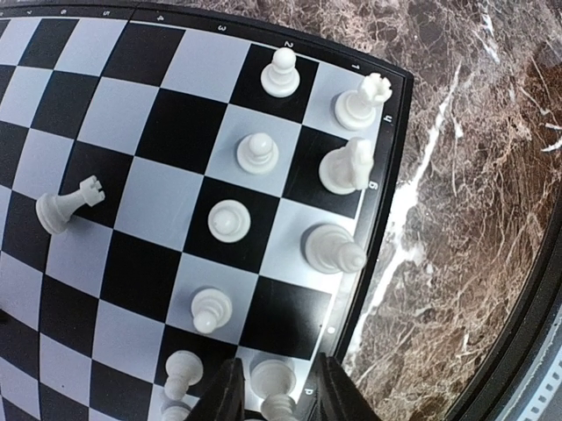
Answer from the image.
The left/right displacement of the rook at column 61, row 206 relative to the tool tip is 3.4 in left.
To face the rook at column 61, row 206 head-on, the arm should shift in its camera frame up.
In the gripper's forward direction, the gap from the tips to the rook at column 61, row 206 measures 1.2 in.
